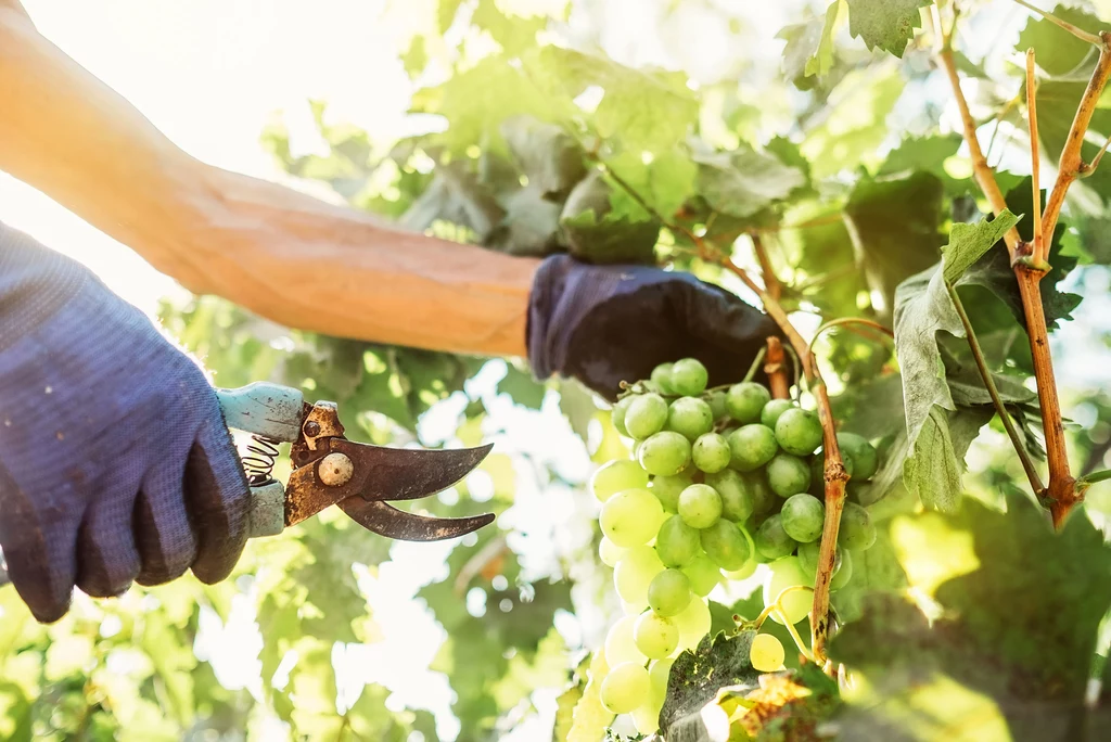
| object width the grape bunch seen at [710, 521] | 12.0 cm |
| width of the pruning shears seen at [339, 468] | 6.0 cm |
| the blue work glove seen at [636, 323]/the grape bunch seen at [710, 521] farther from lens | the blue work glove |
